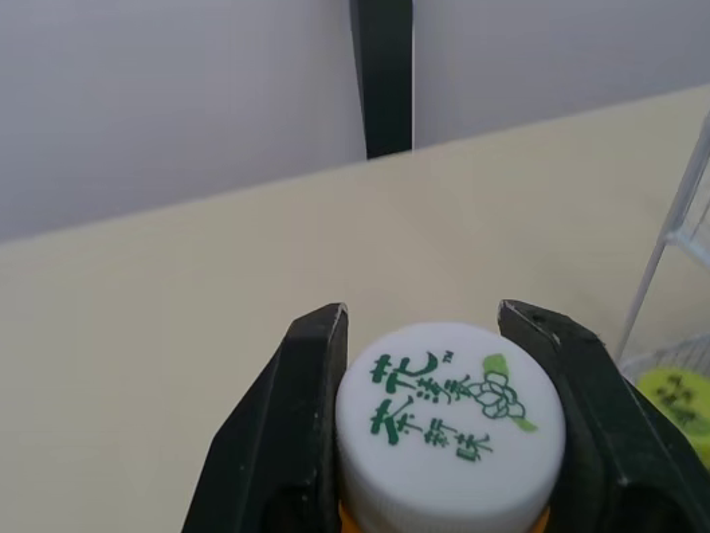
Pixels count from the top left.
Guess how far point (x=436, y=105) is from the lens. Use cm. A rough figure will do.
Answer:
71cm
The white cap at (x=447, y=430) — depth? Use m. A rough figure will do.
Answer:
0.07m
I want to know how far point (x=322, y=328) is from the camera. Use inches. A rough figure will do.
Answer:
3in
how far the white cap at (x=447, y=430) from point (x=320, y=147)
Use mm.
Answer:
688mm
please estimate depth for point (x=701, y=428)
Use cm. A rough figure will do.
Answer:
15cm
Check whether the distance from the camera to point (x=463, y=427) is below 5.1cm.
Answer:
no
